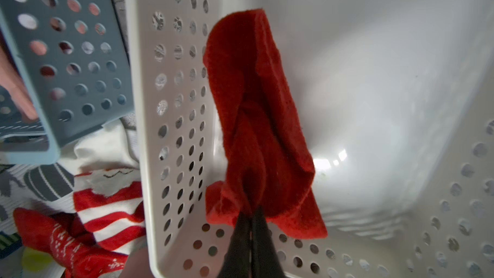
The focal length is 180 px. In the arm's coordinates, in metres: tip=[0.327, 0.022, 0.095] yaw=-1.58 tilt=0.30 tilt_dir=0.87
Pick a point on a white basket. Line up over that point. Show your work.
White basket: pixel (175, 38)
Going straight down, the gripper lands at: (274, 146)
Error right in the image ~ -0.054 m
Error up in the image ~ 0.085 m
Image right, in the arm's axes = (cos(yaw), sin(yaw)) = (cos(-1.58), sin(-1.58)) = (-0.009, -1.000)
Image up, in the arm's axes = (-sin(yaw), cos(yaw)) = (1.000, -0.009)
Move = error right * image right + error up * image up = -0.054 * (-0.009, -1.000) + 0.085 * (1.000, -0.009) = (0.085, 0.053) m
Target = tip + move = (0.327, 0.022) + (0.085, 0.053) = (0.412, 0.075) m
Length of the move = sqrt(0.085**2 + 0.053**2) = 0.100 m
Lined up before the move (within 0.02 m)? 0.100 >= 0.02, so no
